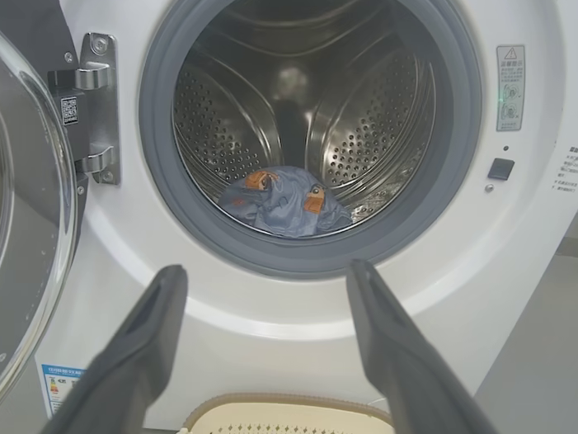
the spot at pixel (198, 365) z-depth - 50 centimeters
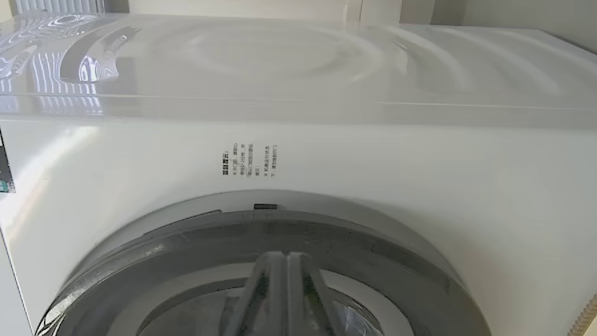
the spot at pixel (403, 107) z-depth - 43 centimeters
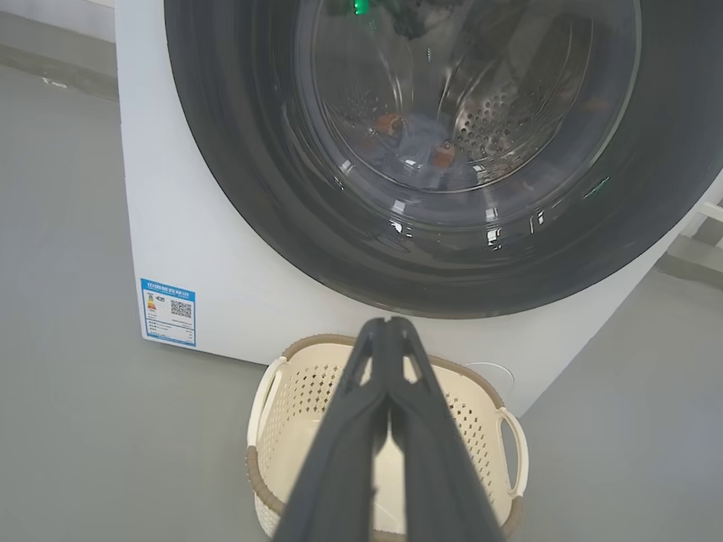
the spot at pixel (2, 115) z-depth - 92 centimeters
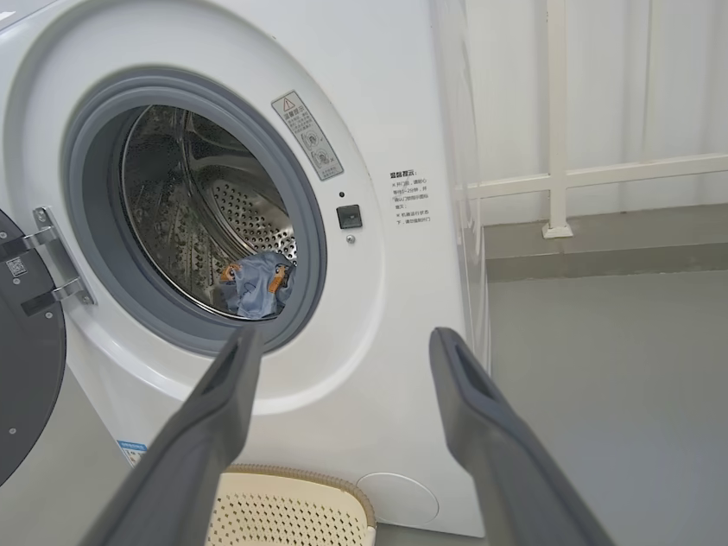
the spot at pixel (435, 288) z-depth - 39 centimeters
